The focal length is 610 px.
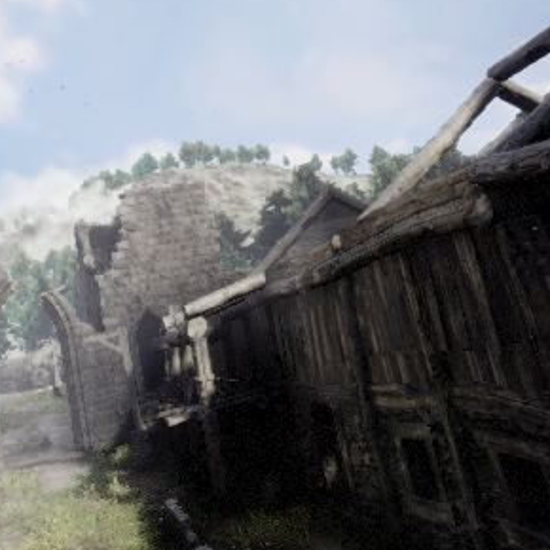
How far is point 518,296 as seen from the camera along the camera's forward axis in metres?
7.81

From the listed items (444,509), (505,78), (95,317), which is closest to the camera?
(444,509)

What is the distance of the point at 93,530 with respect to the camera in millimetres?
15202

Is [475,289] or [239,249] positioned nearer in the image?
[475,289]

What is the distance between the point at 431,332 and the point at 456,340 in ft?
1.63

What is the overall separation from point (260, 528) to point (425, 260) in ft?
22.6

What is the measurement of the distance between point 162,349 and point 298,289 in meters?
9.34

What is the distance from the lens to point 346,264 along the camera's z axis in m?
12.0

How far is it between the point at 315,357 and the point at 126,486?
27.0ft

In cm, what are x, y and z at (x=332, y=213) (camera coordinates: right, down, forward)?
(203, -242, 2307)

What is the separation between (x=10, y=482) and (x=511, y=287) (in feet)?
59.0

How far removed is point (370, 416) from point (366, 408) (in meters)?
0.14

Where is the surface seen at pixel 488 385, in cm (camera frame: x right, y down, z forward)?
(274, 139, 876)

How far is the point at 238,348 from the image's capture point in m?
20.4

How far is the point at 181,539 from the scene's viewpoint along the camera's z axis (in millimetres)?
13081

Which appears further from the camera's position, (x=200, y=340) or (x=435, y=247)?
(x=200, y=340)

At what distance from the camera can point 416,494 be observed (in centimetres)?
1100

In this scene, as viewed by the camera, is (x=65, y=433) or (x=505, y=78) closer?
(x=505, y=78)

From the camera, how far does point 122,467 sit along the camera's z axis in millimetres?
21813

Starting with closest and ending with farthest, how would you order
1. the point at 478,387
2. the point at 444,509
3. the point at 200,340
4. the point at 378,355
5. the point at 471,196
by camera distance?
1. the point at 471,196
2. the point at 478,387
3. the point at 444,509
4. the point at 378,355
5. the point at 200,340

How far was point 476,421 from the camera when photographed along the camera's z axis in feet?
30.4

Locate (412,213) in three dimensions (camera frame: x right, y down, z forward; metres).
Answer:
(2.07, -1.02, 9.80)

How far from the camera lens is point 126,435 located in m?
25.8
